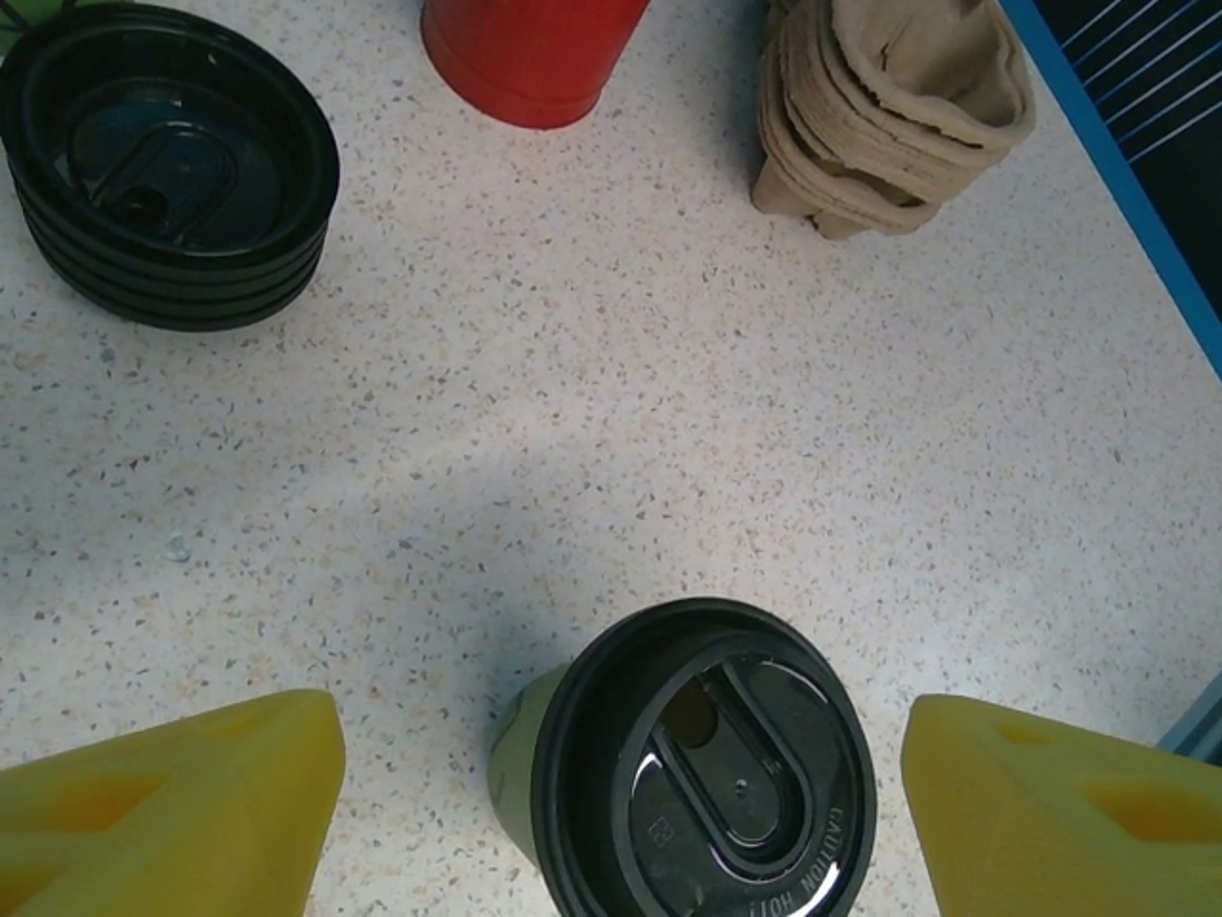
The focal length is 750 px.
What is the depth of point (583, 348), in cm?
32.6
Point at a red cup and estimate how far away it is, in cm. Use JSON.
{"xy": [531, 62], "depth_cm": 31.3}
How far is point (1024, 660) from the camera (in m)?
0.376
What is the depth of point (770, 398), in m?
0.360
